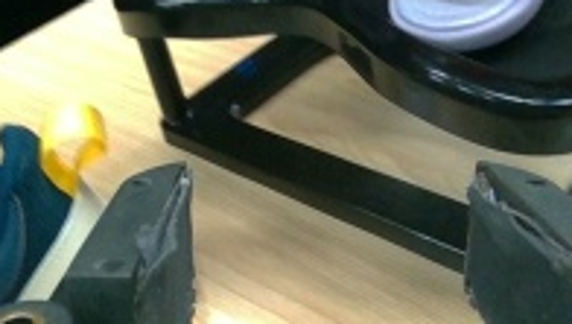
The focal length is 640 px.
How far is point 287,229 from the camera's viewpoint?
31.5cm

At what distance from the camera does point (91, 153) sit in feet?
0.789

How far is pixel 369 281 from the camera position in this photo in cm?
28.0

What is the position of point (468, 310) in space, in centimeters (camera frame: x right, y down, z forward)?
(7.4, 6.1, 25.9)

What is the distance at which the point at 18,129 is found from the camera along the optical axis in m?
0.234

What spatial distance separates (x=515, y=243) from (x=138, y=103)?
0.379 m

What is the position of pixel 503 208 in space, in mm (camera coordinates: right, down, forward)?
(31, 7, 91)

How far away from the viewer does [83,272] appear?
0.071m

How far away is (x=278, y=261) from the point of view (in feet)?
0.981

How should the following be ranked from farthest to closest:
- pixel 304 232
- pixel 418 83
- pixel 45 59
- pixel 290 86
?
pixel 45 59
pixel 290 86
pixel 304 232
pixel 418 83

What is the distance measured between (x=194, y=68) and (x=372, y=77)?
255 mm

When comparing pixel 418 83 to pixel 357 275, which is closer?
pixel 418 83

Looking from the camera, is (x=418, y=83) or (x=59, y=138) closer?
(x=418, y=83)

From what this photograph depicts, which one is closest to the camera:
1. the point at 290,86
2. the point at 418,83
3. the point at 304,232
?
the point at 418,83

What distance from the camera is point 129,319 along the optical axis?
71 millimetres

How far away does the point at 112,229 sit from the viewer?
8.2cm

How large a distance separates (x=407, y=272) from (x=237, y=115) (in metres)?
0.158

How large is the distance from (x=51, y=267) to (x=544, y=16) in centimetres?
19.4

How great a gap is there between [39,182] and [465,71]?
0.153m

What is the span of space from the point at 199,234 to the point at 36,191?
0.362ft

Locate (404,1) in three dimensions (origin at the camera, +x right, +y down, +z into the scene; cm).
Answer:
(4.2, -5.7, 22.6)

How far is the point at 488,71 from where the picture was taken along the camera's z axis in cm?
20.0
